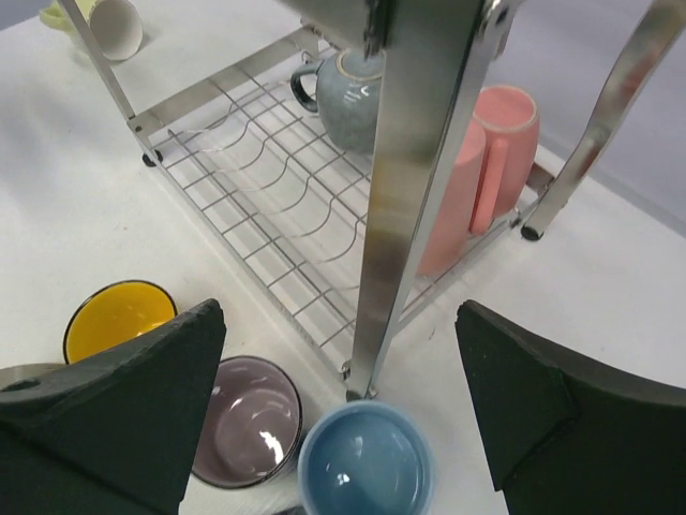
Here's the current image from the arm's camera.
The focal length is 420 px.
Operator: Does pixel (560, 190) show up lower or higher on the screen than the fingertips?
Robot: Higher.
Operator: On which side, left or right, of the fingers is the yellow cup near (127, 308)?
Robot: Left.
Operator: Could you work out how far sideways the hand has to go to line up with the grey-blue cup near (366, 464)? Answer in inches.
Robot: Right: 0.7 inches.
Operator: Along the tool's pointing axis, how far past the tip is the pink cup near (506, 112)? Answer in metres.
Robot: 0.230 metres.
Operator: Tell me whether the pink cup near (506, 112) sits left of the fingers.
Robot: No.
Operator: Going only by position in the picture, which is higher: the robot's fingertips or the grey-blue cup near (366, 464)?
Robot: The robot's fingertips.
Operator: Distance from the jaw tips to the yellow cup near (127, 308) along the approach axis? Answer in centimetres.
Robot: 11.7 centimetres.
